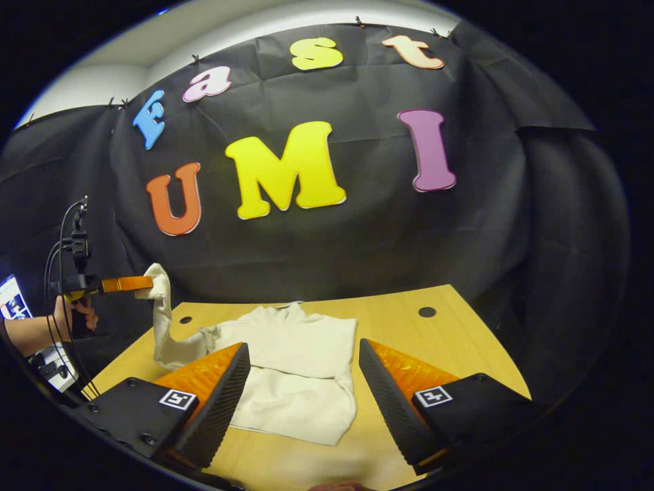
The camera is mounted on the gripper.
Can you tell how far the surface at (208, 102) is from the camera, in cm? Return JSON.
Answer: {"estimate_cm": 59.2}
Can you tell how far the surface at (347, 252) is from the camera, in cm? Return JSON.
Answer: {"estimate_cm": 71.2}
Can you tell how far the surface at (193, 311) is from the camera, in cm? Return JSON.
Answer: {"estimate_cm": 74.5}
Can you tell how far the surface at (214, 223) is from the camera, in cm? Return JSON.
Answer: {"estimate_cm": 72.1}
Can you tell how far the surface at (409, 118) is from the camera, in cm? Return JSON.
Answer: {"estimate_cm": 56.6}
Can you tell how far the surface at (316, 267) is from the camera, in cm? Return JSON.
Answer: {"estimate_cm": 73.6}
